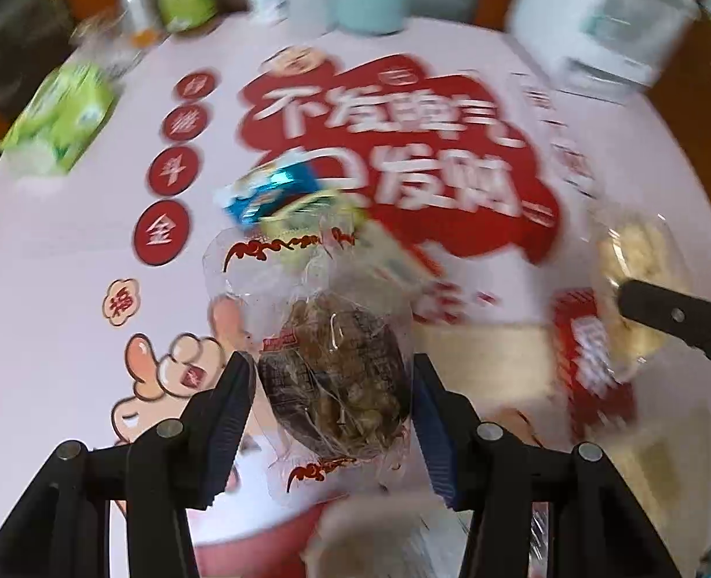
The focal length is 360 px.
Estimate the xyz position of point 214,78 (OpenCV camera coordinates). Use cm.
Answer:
(-15.8, -24.1, 33.3)

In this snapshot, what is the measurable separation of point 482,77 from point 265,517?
1.697ft

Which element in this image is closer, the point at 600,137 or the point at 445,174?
the point at 445,174

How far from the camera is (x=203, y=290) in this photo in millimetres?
244

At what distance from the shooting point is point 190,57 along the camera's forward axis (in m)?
0.35

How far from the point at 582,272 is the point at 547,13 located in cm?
36.0

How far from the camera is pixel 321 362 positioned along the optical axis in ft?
0.33

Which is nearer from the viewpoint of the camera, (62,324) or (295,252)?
(295,252)

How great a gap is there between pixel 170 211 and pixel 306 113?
16.5 centimetres

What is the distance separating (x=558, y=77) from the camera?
38.0 centimetres

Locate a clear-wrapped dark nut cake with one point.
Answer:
(336, 372)

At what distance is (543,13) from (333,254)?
49.7cm

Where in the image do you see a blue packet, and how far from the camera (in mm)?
(269, 189), 258 mm

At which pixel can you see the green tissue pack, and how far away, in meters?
(57,119), 0.253 meters

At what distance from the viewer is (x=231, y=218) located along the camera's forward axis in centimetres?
26.7

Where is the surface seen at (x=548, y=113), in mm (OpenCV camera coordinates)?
(261, -226, 380)

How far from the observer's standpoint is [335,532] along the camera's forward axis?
7.43 inches

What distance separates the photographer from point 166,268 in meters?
0.25

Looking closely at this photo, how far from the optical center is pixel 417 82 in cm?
36.3

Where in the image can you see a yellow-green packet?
[310, 218]

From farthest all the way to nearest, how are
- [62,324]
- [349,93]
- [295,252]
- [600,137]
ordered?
[600,137]
[349,93]
[62,324]
[295,252]
